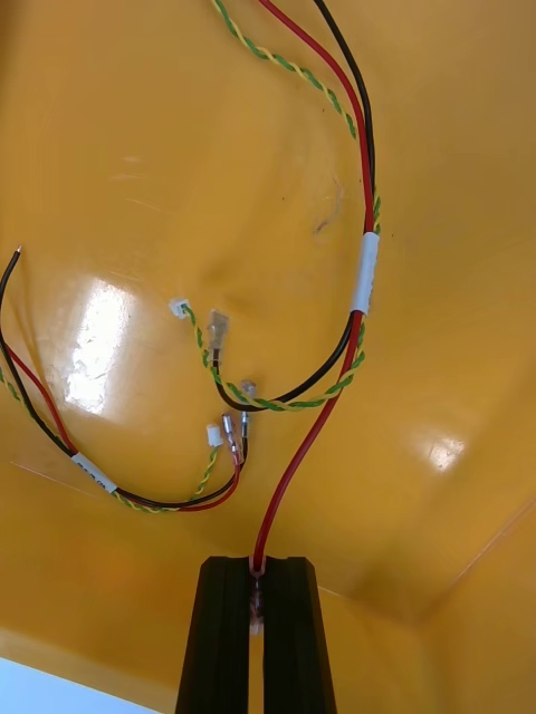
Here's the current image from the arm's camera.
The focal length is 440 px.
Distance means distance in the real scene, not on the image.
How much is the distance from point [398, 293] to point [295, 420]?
0.064 m
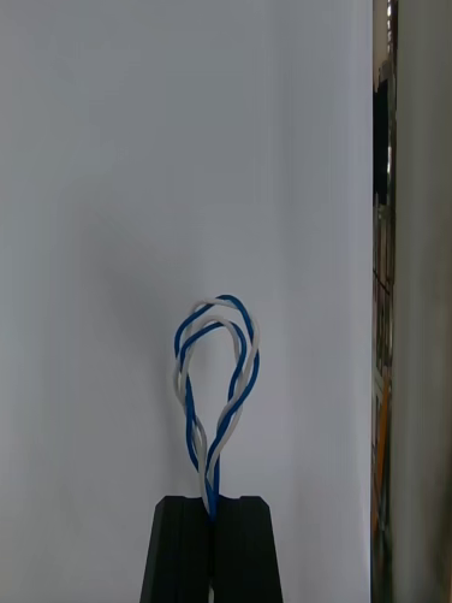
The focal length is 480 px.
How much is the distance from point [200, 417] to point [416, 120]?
0.099 m
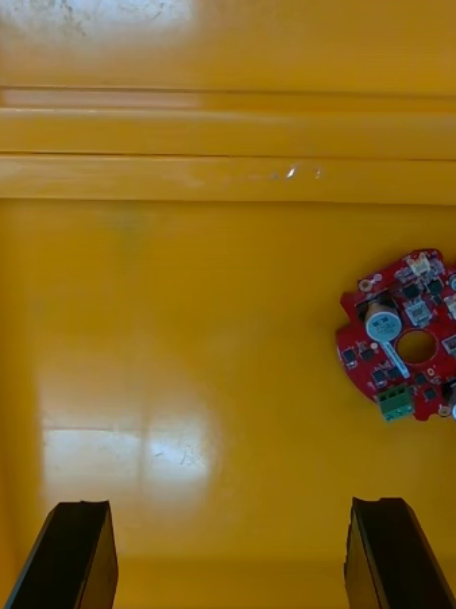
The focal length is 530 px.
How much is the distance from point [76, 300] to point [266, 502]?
0.158 m
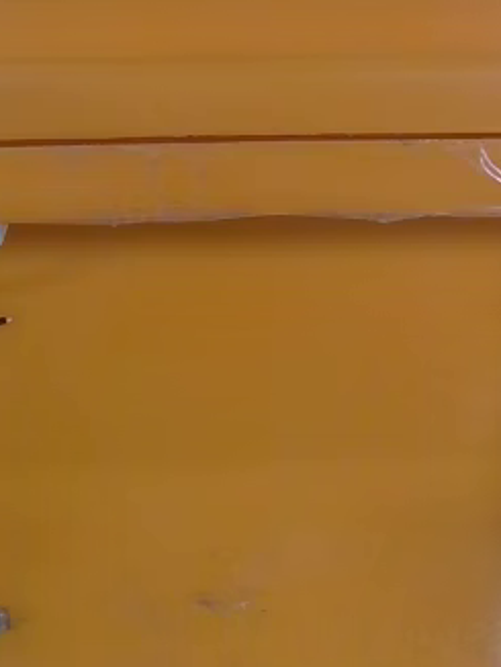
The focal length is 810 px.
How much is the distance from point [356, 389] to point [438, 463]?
0.037 m
